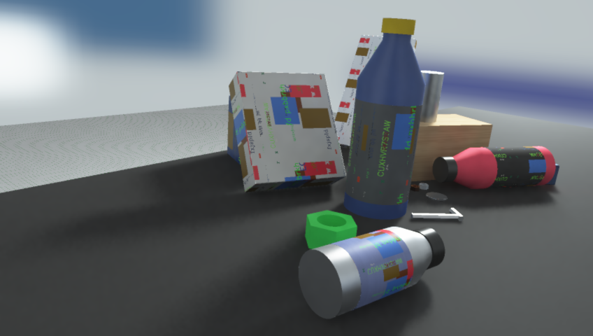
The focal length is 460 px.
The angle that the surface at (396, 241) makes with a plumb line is 67°.
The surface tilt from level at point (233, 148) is 90°.
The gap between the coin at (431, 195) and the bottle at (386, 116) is 1.7 in.
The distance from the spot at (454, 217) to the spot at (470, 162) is 4.1 in.
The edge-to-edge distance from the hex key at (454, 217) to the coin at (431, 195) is 1.3 in.
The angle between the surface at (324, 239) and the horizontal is 90°.
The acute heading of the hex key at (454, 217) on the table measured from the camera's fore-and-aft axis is 82°.
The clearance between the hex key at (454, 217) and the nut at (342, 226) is 3.3 in.
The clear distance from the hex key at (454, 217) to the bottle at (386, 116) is 0.3 in.
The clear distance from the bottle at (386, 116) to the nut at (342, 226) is 2.1 in.
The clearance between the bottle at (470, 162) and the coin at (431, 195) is 0.6 in.
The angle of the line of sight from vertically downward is 73°.
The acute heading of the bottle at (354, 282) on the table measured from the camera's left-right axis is 36°.
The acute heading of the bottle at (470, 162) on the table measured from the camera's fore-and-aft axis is 70°.
